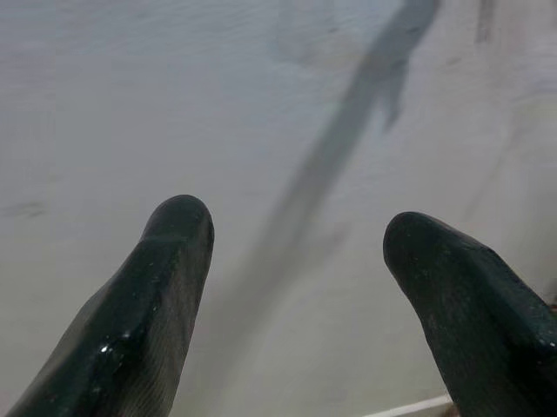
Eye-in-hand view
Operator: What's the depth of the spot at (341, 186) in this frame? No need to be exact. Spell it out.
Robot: Thirty-five centimetres
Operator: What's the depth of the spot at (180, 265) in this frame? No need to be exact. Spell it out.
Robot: Seven centimetres
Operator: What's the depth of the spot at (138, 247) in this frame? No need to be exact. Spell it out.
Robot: Seven centimetres
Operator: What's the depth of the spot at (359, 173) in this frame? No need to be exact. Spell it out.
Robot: Thirty-four centimetres
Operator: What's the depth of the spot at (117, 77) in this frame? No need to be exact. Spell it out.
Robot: Twenty-three centimetres
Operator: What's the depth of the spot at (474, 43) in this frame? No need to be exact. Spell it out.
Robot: Thirty centimetres
